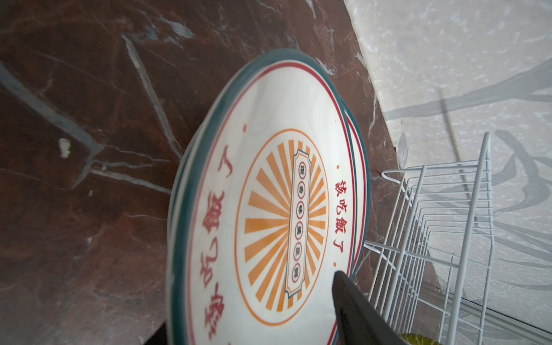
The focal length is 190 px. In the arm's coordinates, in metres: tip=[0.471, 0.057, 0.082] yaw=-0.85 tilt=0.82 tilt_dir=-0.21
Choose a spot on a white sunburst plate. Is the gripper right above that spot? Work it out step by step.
White sunburst plate: at (263, 217)
Spot straight below the gripper: (237, 256)
Error right in the picture ≈ 0.021 m
Error up in the picture ≈ 0.020 m
Picture right, in the arm's axes = (cos(yaw), sin(yaw)) = (cos(-0.85), sin(-0.85)) = (0.660, -0.751)
Picture up, in the arm's axes = (-sin(yaw), cos(yaw)) = (0.751, 0.660)
Move = error right · picture right + error up · picture up = 0.021 · (0.660, -0.751) + 0.020 · (0.751, 0.660) = (0.029, -0.003) m
New position = tip + move = (0.471, 0.057) + (0.029, -0.003) = (0.500, 0.054) m
Distance to move = √(0.029² + (-0.003)²) = 0.029 m
Lined up (within 0.02 m)? 0.029 ≥ 0.02, so no
